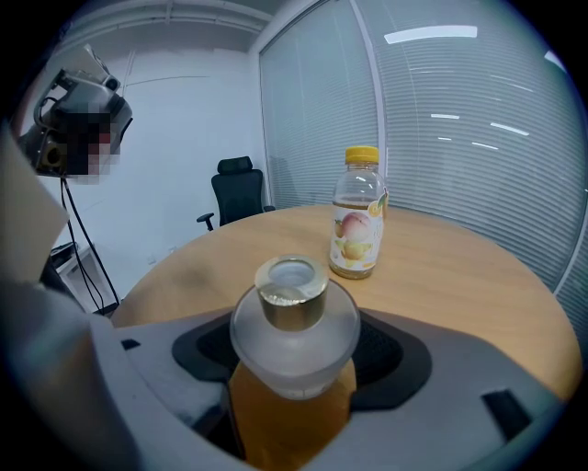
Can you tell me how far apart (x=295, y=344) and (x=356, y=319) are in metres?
0.041

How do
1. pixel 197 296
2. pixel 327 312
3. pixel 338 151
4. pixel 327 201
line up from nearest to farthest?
pixel 327 312
pixel 197 296
pixel 338 151
pixel 327 201

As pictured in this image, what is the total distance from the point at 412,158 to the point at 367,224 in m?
0.656

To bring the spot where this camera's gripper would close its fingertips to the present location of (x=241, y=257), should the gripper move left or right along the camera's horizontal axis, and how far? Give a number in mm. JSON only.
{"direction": "left", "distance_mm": 103}

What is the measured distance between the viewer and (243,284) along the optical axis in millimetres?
192

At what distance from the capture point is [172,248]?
1176 millimetres

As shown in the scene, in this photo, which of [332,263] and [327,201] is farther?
[327,201]

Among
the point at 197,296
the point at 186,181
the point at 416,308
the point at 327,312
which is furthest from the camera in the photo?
the point at 186,181

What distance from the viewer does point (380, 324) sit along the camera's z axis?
0.220 ft

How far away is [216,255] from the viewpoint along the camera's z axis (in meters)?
0.278

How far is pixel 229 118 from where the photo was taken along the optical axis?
1117 mm

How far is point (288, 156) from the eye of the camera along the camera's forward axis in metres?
1.066

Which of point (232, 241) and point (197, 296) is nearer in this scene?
point (197, 296)

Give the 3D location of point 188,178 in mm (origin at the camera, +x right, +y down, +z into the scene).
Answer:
(-1052, -571, 1111)

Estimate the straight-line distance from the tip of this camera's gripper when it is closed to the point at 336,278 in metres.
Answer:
0.110

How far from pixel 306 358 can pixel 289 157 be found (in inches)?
48.26

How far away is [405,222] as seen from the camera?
40.3 centimetres

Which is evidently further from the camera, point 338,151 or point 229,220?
point 229,220

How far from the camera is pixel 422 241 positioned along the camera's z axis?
10.65 inches

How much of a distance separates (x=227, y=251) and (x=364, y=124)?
86.1cm

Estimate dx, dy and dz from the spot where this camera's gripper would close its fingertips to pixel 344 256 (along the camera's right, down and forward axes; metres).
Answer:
(0.072, -0.028, 0.068)

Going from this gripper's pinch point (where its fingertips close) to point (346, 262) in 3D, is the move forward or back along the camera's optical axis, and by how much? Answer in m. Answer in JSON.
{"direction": "forward", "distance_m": 0.069}

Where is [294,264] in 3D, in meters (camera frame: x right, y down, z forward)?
(-0.001, 0.016, 0.077)

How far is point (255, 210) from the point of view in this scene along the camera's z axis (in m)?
1.377

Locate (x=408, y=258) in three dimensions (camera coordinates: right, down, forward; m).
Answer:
(0.213, 0.040, 0.219)

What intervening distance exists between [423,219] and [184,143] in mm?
1856

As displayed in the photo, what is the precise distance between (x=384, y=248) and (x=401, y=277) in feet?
0.301
